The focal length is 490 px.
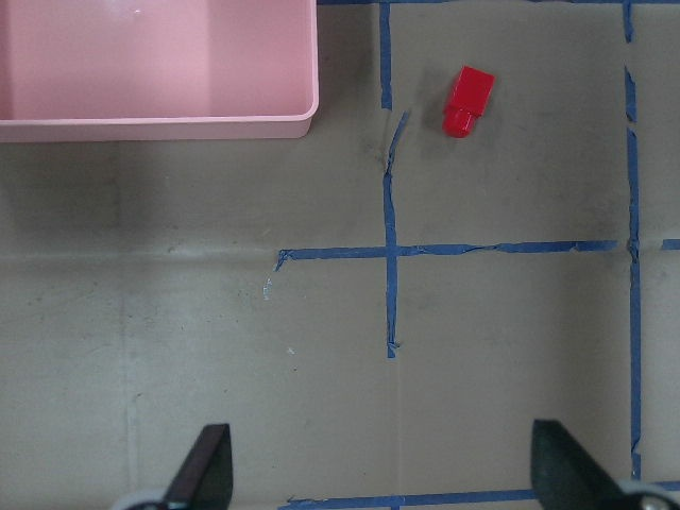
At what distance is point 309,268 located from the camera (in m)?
0.47

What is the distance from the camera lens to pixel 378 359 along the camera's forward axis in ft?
1.55

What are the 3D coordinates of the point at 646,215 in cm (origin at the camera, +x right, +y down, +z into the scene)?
(29.7, -3.9, 48.1)

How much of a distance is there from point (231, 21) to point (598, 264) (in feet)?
1.37

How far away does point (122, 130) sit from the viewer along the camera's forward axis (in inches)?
15.24

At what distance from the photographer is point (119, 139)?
0.44 m

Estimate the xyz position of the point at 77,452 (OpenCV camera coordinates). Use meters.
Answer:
(-0.249, 0.185, 0.462)

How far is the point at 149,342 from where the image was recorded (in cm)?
46.3

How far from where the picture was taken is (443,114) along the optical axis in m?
0.47

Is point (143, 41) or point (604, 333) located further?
point (604, 333)

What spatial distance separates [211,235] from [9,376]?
230 mm

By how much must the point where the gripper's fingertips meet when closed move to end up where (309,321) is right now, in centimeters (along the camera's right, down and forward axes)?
(-4.3, 0.5, 30.9)

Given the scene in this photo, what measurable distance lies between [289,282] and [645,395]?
36.7 centimetres

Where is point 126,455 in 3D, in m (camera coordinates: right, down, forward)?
(-0.203, 0.189, 0.464)

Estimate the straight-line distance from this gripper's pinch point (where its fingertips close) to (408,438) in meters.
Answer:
0.34

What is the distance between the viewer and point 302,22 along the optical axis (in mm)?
459

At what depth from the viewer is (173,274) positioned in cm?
46.2

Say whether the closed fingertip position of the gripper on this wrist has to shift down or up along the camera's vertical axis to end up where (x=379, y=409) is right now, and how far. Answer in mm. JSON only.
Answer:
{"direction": "down", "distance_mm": 90}

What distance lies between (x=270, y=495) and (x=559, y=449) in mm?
407

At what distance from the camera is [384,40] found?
46.6 centimetres

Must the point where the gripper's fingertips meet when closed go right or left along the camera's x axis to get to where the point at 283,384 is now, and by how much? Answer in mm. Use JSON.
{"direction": "left", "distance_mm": 68}

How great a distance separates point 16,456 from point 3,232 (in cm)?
21.0

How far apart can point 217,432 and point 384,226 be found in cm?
34.9
